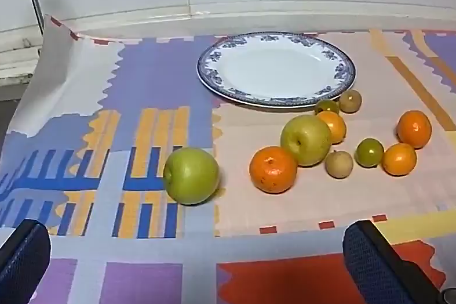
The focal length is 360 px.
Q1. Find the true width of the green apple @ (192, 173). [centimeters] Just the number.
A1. 4.8

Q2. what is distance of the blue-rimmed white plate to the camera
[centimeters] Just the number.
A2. 49.2

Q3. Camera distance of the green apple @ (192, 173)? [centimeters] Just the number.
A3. 28.9

